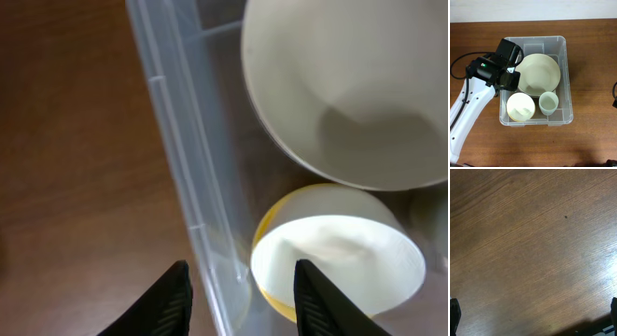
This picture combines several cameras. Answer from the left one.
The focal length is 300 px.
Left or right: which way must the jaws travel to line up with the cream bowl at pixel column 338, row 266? right
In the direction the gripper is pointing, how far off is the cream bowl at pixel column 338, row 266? ~12.0cm
